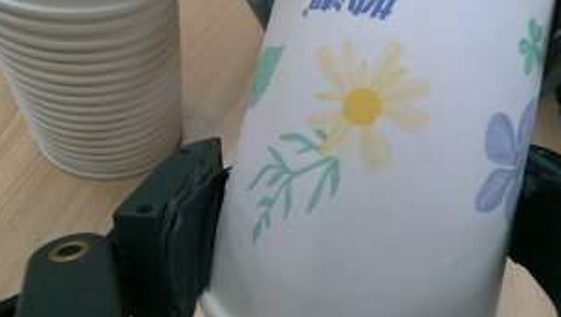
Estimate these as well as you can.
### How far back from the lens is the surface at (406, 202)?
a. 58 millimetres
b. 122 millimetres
a

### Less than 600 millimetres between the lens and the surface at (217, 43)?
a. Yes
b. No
a

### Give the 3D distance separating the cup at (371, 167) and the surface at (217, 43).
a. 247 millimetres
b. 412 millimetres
a

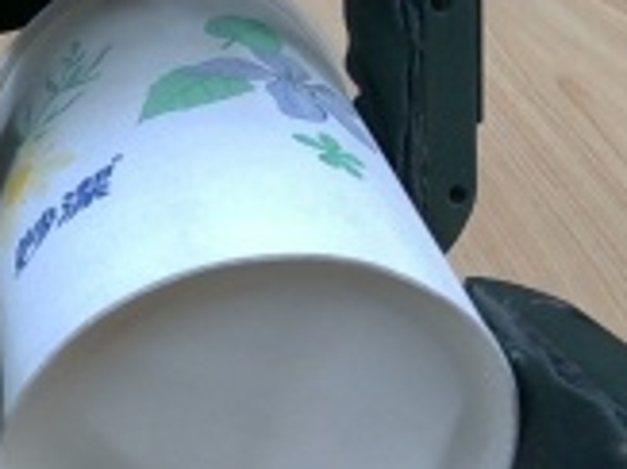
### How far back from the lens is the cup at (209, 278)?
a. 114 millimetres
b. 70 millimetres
b

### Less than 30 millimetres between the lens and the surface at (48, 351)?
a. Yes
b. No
b

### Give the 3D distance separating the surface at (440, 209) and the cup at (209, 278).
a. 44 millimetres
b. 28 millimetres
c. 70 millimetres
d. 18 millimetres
c

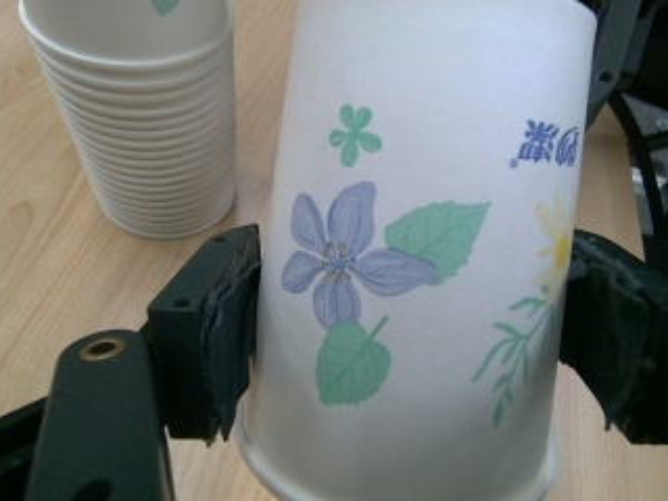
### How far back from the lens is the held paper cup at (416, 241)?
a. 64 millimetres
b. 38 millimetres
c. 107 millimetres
a

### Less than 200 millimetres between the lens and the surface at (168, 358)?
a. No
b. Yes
b

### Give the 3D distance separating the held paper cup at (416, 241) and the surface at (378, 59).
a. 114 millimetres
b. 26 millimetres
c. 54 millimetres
b

